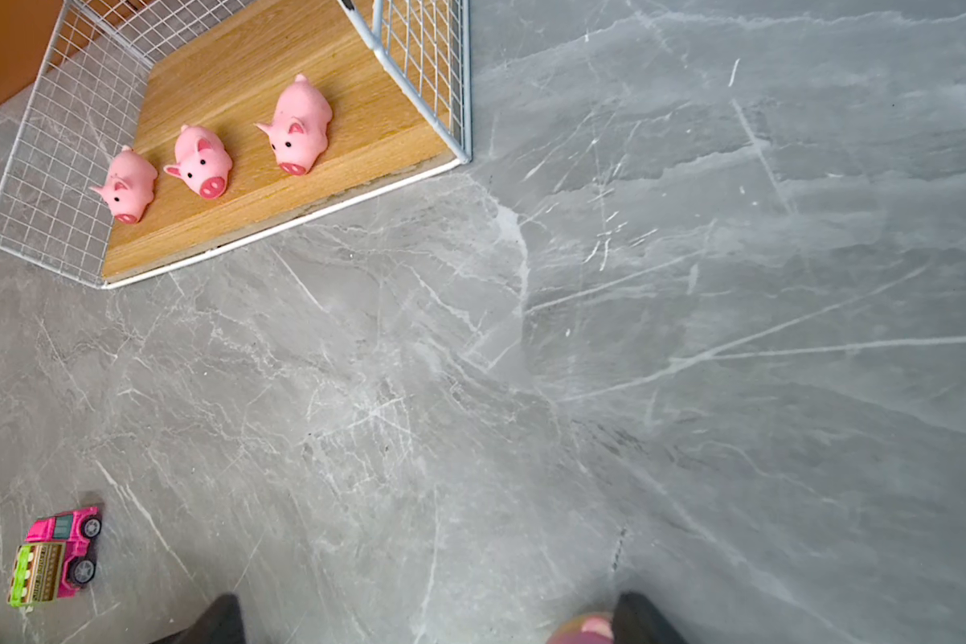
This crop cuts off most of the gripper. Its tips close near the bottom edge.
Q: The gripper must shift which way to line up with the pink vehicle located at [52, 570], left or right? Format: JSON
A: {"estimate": "left"}
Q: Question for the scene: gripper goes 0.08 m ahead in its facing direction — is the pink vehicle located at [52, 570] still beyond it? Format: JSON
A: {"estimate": true}
